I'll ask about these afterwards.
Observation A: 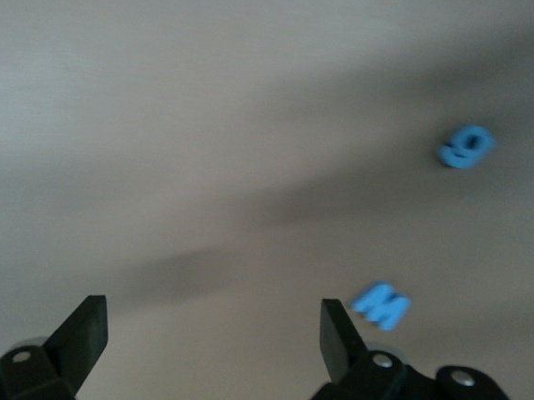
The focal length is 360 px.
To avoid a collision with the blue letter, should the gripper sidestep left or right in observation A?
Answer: Left.
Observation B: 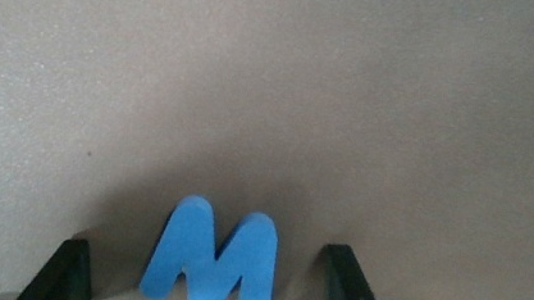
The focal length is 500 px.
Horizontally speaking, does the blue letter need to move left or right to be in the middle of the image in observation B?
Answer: Right.
